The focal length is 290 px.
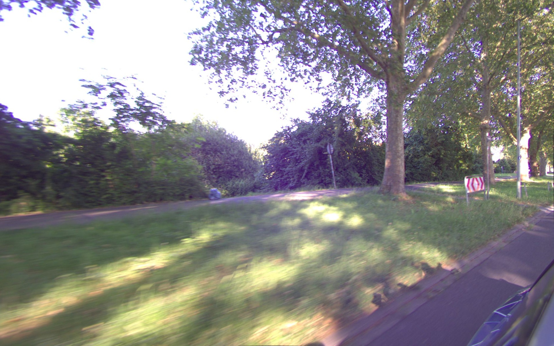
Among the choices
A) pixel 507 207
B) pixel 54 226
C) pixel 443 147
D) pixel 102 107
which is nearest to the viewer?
pixel 54 226

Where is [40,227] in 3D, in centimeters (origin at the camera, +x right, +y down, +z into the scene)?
(-445, 107, 547)

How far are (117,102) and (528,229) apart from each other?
12934 mm

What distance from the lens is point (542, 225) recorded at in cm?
774

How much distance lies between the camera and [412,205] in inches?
390

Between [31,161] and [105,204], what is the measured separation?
7.91ft

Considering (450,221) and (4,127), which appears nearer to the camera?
(450,221)

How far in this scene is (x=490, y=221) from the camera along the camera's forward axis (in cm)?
748

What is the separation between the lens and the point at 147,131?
1127 centimetres

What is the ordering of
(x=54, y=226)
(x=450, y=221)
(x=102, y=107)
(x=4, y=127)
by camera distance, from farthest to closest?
(x=102, y=107) → (x=4, y=127) → (x=450, y=221) → (x=54, y=226)

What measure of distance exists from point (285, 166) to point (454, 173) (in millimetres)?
25670

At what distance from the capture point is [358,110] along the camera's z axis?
24.2 m

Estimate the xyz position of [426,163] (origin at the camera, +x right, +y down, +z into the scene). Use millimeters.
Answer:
(14734, -580, 27534)

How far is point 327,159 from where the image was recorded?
2054 centimetres

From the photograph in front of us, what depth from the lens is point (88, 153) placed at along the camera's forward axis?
9.64 meters

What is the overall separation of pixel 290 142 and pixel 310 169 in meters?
3.49

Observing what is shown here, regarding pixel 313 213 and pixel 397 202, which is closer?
pixel 313 213

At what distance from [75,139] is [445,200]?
529 inches

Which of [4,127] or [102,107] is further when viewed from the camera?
[102,107]

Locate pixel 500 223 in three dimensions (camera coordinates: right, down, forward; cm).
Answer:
(573, 132, 724)

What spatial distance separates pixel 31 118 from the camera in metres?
10.7

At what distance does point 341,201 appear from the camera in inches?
374

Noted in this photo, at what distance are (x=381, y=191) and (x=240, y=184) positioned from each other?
12675 millimetres
